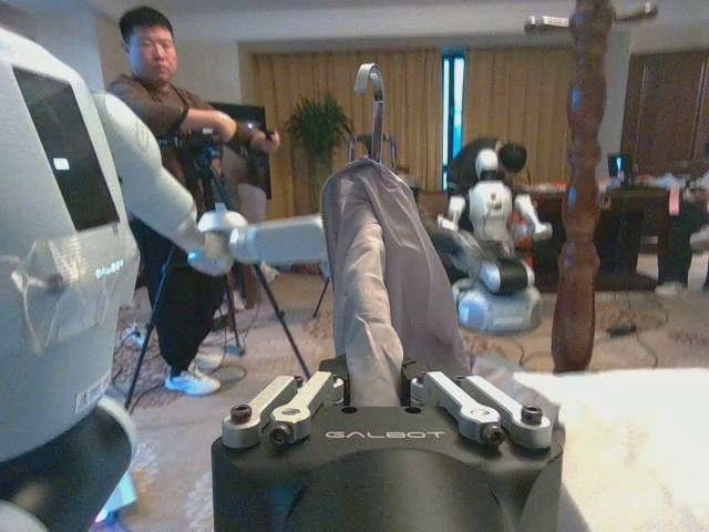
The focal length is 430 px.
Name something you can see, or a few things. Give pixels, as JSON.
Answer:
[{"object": "cloth", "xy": [381, 288]}, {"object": "hook", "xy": [377, 81]}]

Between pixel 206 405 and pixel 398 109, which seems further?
pixel 398 109

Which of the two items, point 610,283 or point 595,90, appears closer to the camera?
point 595,90

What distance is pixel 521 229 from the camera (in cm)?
290.2

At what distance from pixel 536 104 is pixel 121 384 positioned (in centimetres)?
484.3

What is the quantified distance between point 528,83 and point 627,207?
216.4 centimetres

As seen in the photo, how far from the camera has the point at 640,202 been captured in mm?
3303

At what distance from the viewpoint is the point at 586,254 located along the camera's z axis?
40.03 inches

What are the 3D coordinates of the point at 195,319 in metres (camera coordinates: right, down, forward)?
(-0.752, 0.245, 2.124)

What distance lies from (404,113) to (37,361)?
192.56 inches

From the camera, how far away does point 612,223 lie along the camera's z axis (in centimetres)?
334.0

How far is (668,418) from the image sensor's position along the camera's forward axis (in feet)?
2.42

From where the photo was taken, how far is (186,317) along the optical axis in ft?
6.82

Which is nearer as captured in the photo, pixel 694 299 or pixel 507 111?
pixel 694 299

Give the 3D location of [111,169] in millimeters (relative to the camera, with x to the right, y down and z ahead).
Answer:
(-256, -109, 463)

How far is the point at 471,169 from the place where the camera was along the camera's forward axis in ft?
9.80

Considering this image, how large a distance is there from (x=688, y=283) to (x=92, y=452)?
14.199 ft

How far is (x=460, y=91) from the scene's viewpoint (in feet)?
15.79
